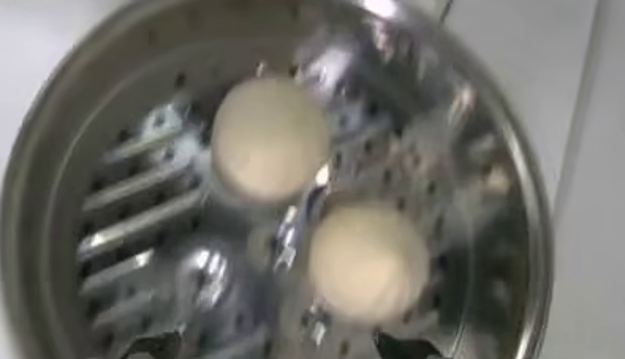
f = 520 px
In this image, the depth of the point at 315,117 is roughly 326 mm.
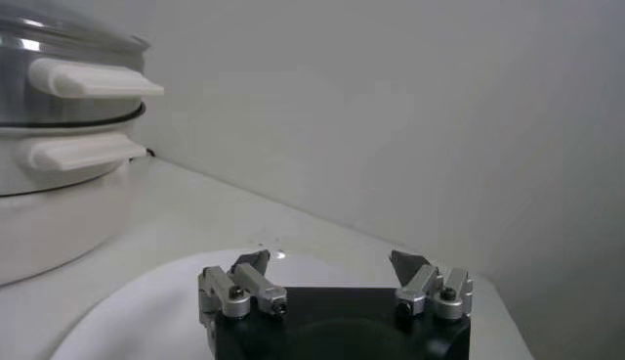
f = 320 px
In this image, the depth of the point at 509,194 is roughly 492 mm.
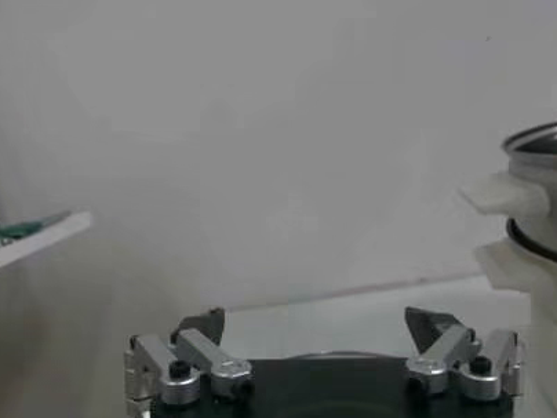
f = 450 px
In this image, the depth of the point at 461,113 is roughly 614 mm.
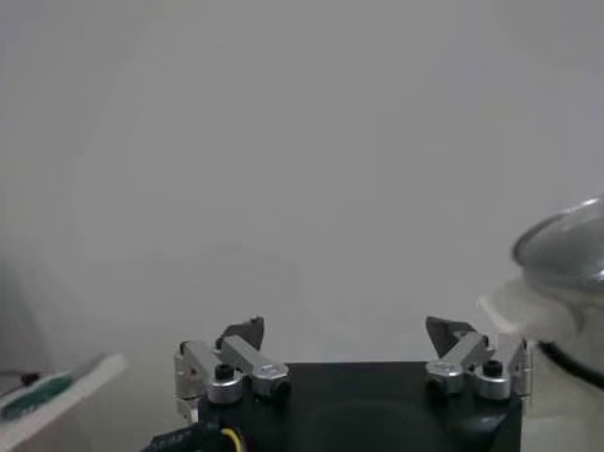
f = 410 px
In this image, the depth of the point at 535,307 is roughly 259 mm.
